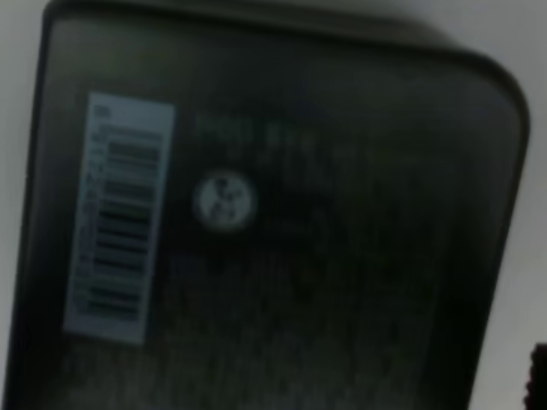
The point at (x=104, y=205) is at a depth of 11.5 cm.
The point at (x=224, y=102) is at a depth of 11.2 cm.
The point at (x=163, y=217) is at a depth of 11.6 cm.
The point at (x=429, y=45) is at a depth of 11.5 cm.
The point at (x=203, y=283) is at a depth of 11.8 cm.
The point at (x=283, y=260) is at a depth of 11.8 cm.
